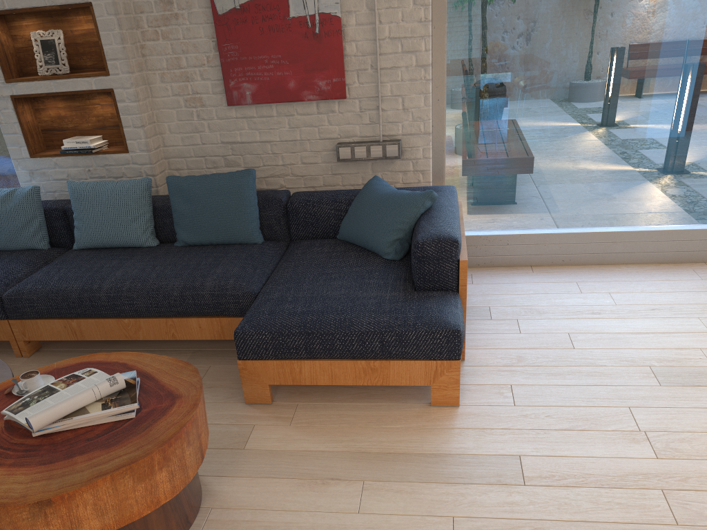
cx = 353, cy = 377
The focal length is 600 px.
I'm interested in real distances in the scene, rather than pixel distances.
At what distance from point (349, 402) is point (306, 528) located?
0.80 metres

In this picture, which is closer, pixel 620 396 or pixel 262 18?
pixel 620 396

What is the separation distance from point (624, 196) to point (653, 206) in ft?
0.66

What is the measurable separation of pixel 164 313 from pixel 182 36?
1.75 metres

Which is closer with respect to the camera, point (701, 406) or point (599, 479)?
point (599, 479)

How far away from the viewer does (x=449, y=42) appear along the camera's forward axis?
11.5ft

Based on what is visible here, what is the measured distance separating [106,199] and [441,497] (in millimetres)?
2686

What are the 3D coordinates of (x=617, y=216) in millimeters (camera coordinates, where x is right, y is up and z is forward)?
(1711, 1042, 3899)

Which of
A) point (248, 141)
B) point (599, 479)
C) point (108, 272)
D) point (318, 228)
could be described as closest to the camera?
point (599, 479)

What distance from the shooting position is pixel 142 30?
3590mm

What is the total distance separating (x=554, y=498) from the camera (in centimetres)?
216

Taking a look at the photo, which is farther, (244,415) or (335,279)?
(335,279)

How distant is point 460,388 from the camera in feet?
9.27

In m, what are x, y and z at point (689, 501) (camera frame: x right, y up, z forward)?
(1.17, -0.43, 2.10)

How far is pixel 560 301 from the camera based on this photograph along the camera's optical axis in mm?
3573

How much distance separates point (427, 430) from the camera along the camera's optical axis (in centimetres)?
257

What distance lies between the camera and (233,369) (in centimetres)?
314

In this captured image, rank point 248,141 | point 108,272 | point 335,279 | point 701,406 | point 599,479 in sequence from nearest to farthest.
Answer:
point 599,479 < point 701,406 < point 335,279 < point 108,272 < point 248,141

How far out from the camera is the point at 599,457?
7.68 feet

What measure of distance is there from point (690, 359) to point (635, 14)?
77.4 inches

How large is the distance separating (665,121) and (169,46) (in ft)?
9.84

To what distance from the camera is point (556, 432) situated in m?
2.49

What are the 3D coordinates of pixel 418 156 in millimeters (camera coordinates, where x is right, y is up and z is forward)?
(409, 1379, 3770)
